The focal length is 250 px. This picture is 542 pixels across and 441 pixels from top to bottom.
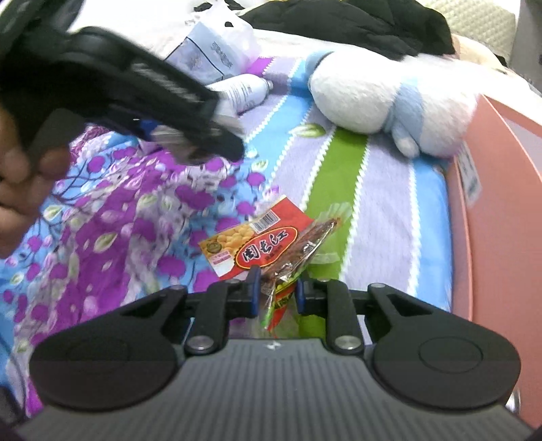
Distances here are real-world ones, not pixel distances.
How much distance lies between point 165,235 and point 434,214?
25.1cm

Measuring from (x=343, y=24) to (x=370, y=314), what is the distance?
658mm

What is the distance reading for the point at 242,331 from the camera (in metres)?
0.134

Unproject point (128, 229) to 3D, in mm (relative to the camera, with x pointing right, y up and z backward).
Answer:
(-137, -18, -207)

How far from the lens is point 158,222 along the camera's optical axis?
0.666ft

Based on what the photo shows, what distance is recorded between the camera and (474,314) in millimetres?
115

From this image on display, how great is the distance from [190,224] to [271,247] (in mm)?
80

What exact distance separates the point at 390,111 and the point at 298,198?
16.1 centimetres

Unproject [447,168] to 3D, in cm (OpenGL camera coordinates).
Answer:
(20.9, 5.0, -24.8)

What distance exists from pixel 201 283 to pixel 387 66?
1.040 ft

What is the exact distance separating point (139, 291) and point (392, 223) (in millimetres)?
220

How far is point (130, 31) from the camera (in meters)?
0.932

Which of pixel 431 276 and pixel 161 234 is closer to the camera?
pixel 431 276

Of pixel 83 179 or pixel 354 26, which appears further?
pixel 354 26

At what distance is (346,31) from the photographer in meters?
0.491

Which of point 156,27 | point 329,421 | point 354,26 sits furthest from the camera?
point 156,27

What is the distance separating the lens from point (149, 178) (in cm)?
24.2

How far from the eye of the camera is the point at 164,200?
22.2 cm

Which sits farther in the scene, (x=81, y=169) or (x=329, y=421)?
(x=81, y=169)

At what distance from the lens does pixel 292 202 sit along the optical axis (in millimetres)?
233

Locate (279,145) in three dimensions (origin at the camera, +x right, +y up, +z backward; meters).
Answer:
(0.006, 0.079, -0.301)

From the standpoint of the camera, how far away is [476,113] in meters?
0.181

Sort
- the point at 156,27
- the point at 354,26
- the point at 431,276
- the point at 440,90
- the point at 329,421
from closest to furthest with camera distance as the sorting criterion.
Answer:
the point at 329,421 < the point at 431,276 < the point at 440,90 < the point at 354,26 < the point at 156,27
